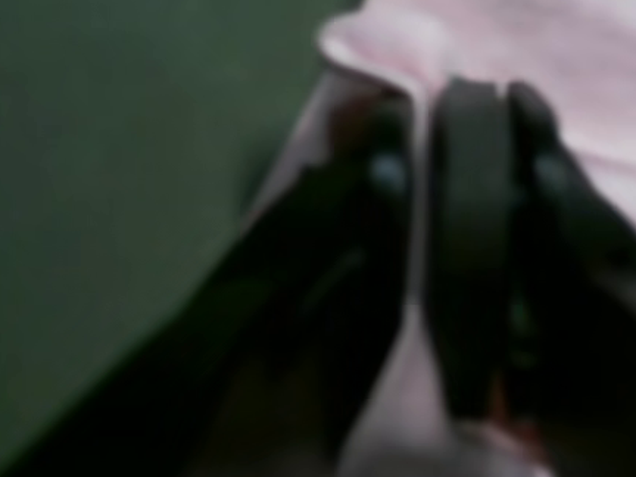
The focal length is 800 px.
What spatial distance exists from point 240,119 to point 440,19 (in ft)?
0.122

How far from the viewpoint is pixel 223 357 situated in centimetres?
7.2

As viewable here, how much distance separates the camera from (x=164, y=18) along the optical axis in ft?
0.432

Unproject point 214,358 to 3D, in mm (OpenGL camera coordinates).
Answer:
(-8, -10, -71)

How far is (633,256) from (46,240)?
8.9cm

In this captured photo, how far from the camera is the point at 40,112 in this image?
13.1 cm

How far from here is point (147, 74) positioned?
0.131 m

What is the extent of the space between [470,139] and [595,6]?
0.152 ft

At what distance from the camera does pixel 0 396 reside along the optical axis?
129 mm

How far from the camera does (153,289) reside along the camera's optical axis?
13.0 cm

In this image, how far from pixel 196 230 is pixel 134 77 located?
26mm

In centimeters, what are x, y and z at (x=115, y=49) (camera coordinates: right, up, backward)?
(-3.1, 3.0, -13.2)

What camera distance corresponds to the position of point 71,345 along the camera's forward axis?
0.130 m

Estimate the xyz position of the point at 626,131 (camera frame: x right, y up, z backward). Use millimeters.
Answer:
(52, 18, -128)

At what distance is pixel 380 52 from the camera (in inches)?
5.07

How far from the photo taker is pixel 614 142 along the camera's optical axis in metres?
0.128

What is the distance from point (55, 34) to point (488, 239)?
7.8 cm
